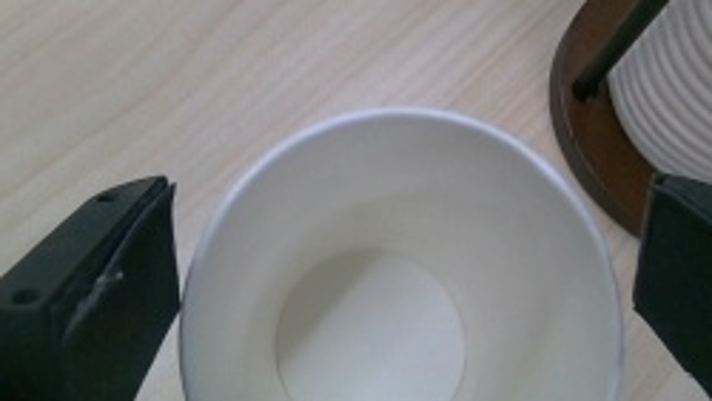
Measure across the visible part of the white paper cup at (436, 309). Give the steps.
Actual span ≈ 6.0 cm
Edges: (183, 309), (619, 309)
Apparent span = 619 - 183 = 436 px
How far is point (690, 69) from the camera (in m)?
0.152
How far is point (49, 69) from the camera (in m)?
0.201
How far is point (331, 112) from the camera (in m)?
0.200
